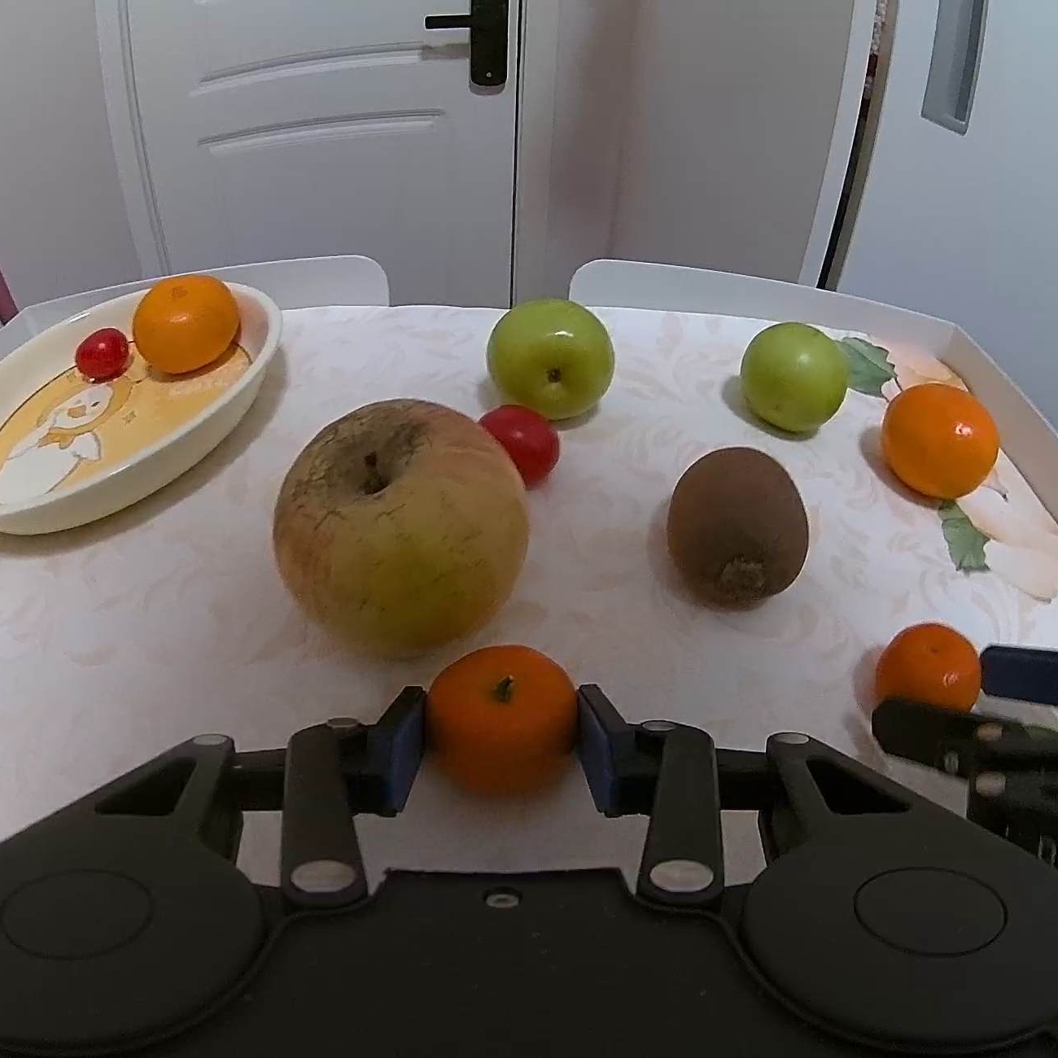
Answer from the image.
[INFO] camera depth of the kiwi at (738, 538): 18 cm.
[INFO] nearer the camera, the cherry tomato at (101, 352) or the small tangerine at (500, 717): The small tangerine.
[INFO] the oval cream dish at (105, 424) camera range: 25 cm.
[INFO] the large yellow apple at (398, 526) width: 7 cm.
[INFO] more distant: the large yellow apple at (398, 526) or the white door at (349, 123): The white door.
